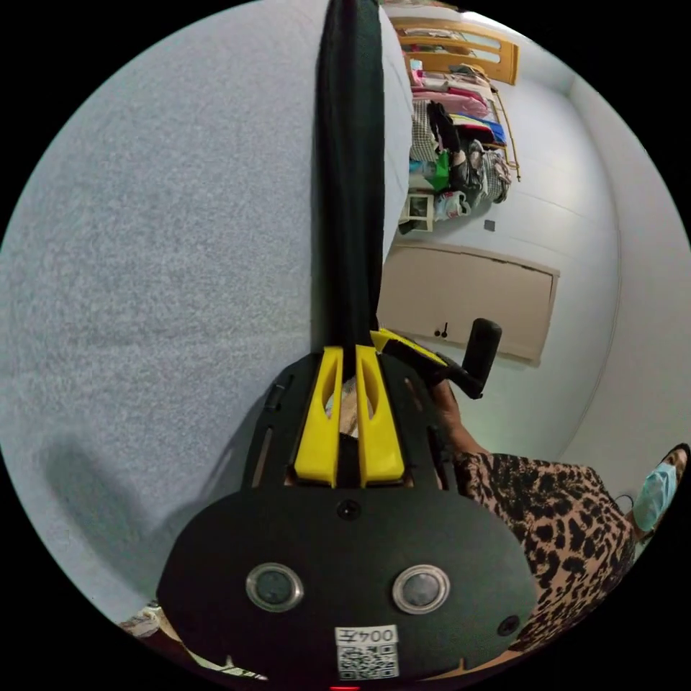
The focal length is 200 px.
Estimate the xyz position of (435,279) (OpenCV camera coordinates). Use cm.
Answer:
(117.3, -99.2, 253.2)

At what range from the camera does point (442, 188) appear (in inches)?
66.12

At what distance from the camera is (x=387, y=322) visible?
299.0 centimetres

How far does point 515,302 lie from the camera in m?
2.090

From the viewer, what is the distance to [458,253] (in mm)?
2290

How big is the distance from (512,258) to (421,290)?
1.369m

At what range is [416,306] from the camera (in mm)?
2747

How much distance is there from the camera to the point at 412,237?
248.6cm

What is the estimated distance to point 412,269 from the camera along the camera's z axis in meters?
2.613

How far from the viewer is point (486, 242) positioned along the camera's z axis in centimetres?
209.1

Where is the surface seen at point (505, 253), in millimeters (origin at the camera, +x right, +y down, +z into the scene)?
(2058, -1297, 2013)

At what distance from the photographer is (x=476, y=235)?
6.981 ft

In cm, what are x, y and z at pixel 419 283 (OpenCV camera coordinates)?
(97.4, -94.9, 263.7)

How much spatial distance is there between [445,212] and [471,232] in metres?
0.584
